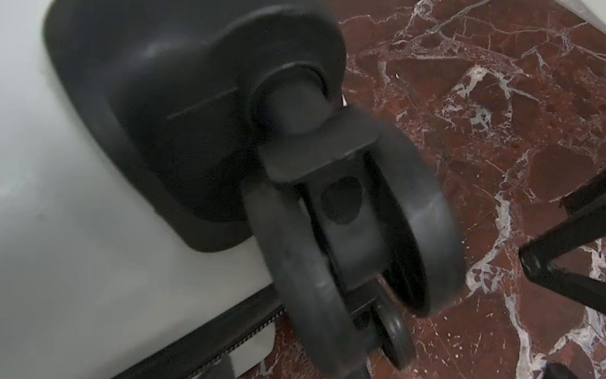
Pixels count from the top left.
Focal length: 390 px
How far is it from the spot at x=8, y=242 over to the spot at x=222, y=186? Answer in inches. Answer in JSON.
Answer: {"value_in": 1.9}
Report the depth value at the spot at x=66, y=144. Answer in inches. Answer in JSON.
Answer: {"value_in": 4.0}
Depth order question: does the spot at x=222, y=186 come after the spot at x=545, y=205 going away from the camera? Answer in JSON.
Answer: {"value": false}
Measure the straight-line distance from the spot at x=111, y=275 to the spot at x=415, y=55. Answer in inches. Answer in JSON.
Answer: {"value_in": 14.3}
